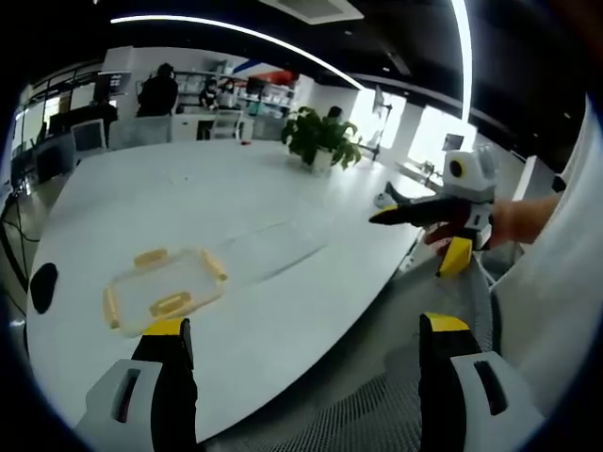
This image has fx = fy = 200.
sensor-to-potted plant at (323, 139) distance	0.8 m.
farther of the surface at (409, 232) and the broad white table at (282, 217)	The surface at (409, 232).
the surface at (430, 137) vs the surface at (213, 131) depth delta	1.8 m.
